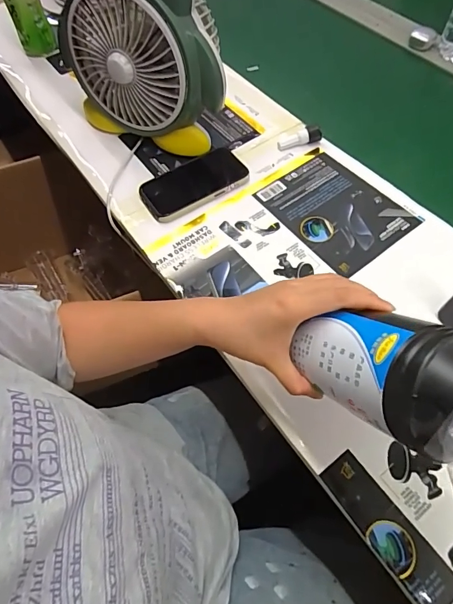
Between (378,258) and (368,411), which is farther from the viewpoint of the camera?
(378,258)

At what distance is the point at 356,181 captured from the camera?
1.915 ft

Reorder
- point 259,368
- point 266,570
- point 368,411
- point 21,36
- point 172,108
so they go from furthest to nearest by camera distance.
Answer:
point 21,36 → point 172,108 → point 266,570 → point 259,368 → point 368,411

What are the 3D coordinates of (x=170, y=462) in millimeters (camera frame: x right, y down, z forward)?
(-67, 190, 498)

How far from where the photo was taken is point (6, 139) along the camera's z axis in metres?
1.232

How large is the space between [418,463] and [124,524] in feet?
0.920

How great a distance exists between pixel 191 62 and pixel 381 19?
54.8 centimetres

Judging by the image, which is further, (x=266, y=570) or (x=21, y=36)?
(x=21, y=36)

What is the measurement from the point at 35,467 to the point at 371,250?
435 millimetres

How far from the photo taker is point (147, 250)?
0.542m

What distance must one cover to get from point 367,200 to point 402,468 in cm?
34.2

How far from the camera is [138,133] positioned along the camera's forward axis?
2.068ft

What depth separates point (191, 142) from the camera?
1.983 feet

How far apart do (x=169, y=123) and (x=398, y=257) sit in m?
0.370

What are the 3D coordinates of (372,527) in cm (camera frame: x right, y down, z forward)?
(13.3, 20.4, 38.7)

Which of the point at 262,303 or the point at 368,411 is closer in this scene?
the point at 368,411

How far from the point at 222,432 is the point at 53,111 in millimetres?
616

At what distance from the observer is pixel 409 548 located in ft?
1.244

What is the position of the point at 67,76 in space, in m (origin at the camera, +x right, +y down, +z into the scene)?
(-0.295, -0.420, 0.733)

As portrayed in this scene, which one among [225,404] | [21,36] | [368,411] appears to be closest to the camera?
[368,411]

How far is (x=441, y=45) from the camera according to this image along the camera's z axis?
749mm

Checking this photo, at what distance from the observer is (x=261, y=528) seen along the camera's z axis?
1.904 ft

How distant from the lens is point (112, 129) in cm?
64.9
